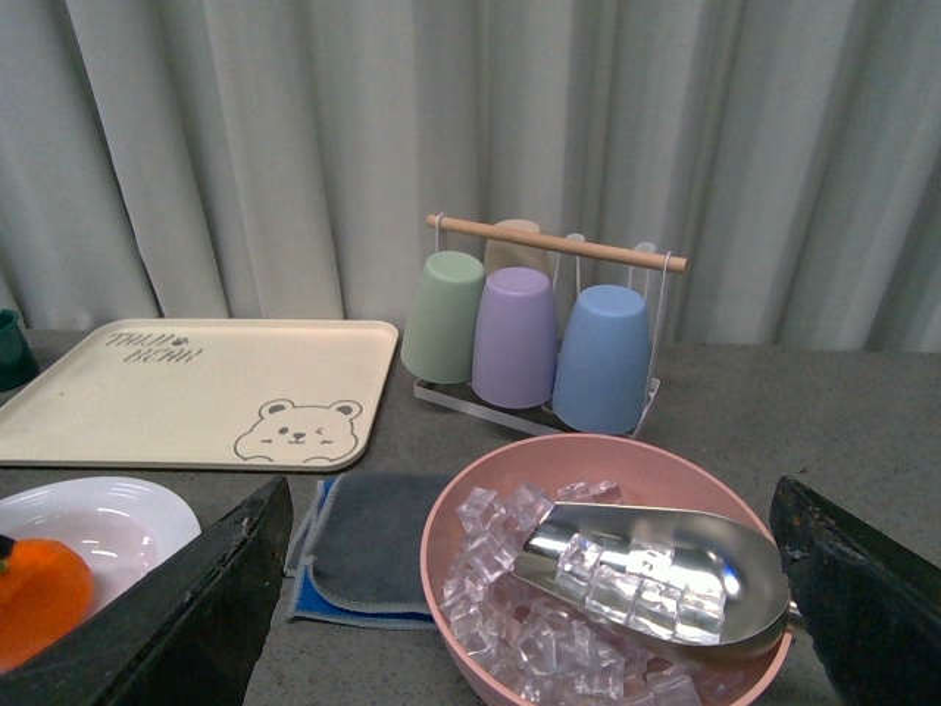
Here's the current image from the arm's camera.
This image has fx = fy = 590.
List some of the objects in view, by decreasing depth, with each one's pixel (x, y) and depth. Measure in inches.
green cup: [18, 366]; 25.6 in
cream bear tray: [227, 394]; 24.7 in
green cup: [437, 346]; 21.1 in
cup drying rack: [649, 271]; 20.7 in
purple cup: [515, 347]; 19.4 in
blue cup: [602, 375]; 18.2 in
white plate: [122, 528]; 17.6 in
clear ice cube: [574, 491]; 15.9 in
pink bowl: [646, 474]; 15.8 in
clear ice cube: [607, 490]; 15.7 in
clear ice cube: [482, 508]; 14.7 in
clear ice cube: [488, 555]; 13.8 in
clear ice cube: [577, 564]; 13.3 in
clear ice cube: [649, 559]; 13.0 in
clear ice cube: [612, 593]; 12.6 in
clear ice cube: [656, 603]; 12.2 in
clear ice cube: [700, 614]; 11.9 in

